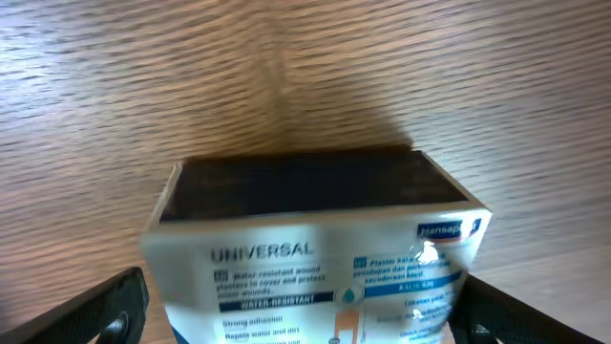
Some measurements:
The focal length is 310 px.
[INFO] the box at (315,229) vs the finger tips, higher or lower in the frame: Higher.
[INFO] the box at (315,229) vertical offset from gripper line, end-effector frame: 3.2 cm up.
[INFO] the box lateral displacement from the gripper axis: 0.3 cm right.
